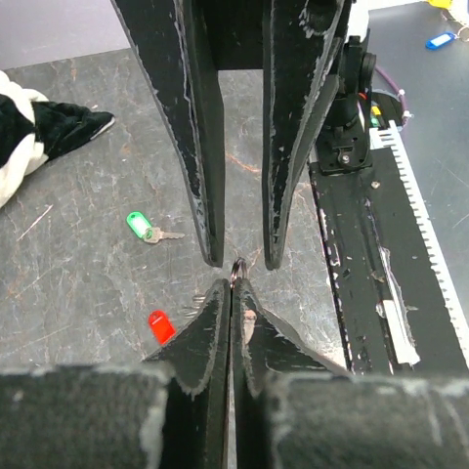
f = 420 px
Please estimate how far the red key near (162, 329) lies ahead of the gripper tips along its pointing axis. In mm, please. Answer: about 143 millimeters
What lateral correction lines the TCP up with the red key near (162, 329)? In mm, please. Answer: 82 millimeters left
